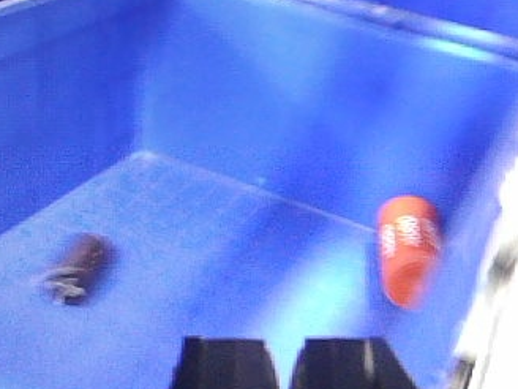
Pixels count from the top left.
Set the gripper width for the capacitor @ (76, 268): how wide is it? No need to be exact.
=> About 1 inch.
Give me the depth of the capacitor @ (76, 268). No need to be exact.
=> About 20 inches.
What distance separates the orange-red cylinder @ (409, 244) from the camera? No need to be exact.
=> About 21 inches.
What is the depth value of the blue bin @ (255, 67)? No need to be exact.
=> About 23 inches.
